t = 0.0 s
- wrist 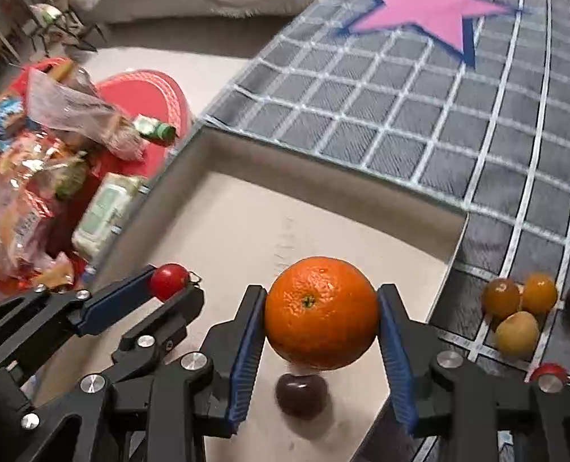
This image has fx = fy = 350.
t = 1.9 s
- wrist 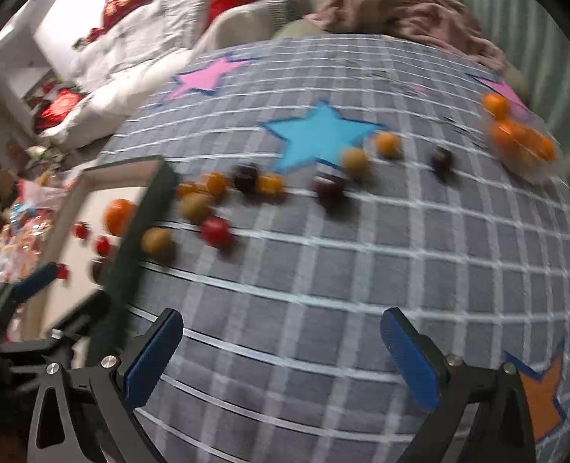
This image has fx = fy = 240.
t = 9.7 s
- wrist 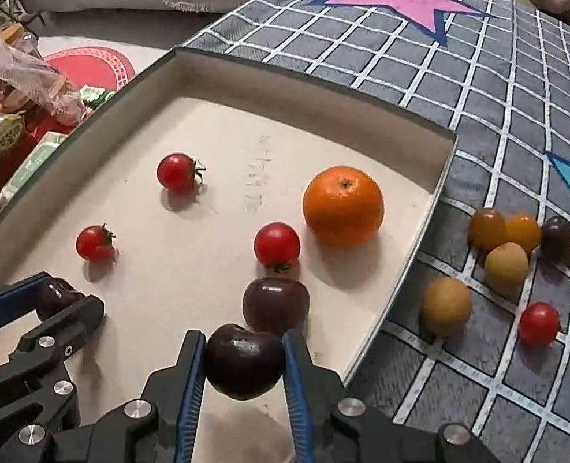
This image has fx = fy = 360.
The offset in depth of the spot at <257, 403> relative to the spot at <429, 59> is -128 mm.
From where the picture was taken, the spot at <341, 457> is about 63 mm away.
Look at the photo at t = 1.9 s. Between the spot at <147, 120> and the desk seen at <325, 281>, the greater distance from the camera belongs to the spot at <147, 120>.
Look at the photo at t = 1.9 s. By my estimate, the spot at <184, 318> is 159 mm from the camera.
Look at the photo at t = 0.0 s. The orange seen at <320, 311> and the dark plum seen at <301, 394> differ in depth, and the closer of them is the orange.
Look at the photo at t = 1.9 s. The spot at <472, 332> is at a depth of 114 mm.
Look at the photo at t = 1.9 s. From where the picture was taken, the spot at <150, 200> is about 194 mm away.
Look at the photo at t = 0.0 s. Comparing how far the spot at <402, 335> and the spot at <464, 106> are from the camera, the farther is the spot at <464, 106>.
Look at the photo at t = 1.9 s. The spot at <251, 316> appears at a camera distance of 152 mm.
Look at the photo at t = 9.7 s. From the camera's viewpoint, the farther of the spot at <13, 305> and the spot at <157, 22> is the spot at <157, 22>.
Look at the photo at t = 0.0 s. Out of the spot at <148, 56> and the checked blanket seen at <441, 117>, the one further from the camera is the spot at <148, 56>.
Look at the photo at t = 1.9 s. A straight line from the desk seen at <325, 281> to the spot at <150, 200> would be 171 mm long.
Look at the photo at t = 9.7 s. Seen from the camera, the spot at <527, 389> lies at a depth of 136 mm.
